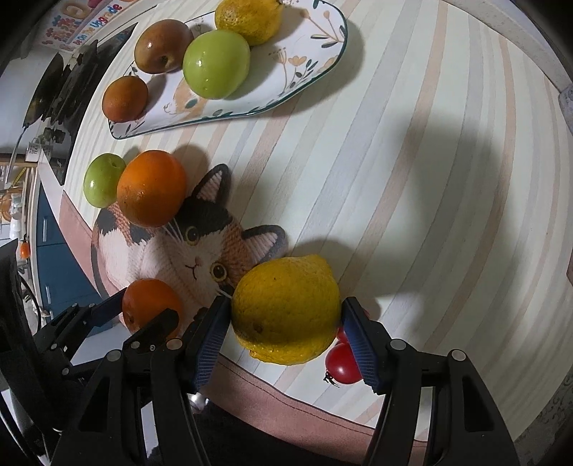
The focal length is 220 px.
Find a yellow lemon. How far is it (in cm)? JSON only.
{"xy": [285, 314], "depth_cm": 9.0}
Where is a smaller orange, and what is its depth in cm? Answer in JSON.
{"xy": [148, 296], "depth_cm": 15.1}
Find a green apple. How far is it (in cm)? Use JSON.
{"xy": [217, 58], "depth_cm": 10.2}
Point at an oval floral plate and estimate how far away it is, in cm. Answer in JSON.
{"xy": [293, 62], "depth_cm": 13.0}
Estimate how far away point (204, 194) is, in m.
0.168
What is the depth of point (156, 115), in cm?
17.0
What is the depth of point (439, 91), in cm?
10.8
